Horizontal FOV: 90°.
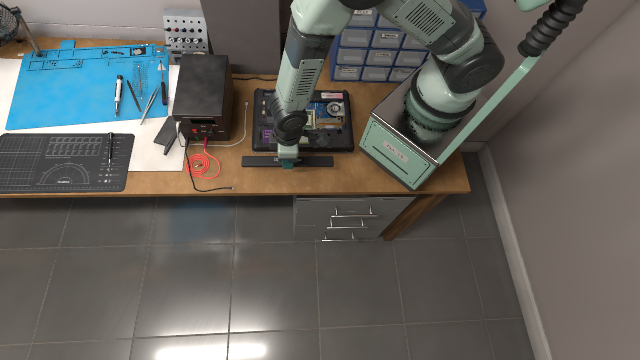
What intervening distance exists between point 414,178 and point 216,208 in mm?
1145

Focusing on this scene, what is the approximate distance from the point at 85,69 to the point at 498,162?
6.264ft

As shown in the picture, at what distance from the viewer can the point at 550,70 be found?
1.361 metres

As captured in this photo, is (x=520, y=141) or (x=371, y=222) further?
(x=520, y=141)

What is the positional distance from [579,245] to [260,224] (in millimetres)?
1390

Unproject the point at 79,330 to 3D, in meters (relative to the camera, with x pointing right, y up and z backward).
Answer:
(-1.033, -0.647, -1.391)

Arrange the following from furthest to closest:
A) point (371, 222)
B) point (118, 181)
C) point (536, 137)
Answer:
point (536, 137) > point (371, 222) > point (118, 181)

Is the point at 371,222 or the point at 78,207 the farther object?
the point at 78,207

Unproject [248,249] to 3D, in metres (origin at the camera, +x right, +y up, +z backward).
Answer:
(-0.353, -0.343, -1.599)

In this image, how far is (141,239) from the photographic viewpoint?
1.571 metres

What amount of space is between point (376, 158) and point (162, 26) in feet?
2.738

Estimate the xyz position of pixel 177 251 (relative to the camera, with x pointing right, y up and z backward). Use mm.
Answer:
(-688, -345, -1564)

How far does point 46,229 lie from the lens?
1550mm

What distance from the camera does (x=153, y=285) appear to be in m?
1.491

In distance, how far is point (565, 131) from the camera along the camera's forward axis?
53.41 inches

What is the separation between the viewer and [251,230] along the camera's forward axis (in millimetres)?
1639

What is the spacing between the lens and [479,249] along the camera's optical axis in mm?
1709

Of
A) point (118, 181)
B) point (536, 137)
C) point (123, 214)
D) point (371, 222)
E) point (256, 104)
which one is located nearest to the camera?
point (118, 181)

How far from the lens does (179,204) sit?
65.37 inches

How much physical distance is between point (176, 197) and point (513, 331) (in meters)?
1.791

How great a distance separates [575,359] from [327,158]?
1346mm

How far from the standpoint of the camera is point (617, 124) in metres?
1.144

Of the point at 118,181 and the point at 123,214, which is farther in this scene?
the point at 123,214
